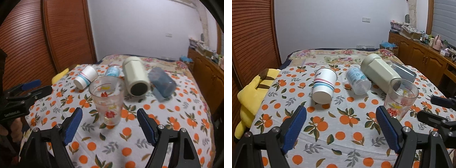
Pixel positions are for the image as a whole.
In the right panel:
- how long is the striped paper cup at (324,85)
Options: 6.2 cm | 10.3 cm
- 10.3 cm
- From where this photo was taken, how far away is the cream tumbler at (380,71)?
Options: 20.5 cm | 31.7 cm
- 31.7 cm
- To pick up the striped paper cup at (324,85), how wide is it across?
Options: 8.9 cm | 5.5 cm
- 5.5 cm
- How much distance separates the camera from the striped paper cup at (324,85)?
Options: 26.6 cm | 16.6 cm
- 26.6 cm
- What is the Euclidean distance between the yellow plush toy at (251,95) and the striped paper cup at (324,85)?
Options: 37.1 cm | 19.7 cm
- 37.1 cm
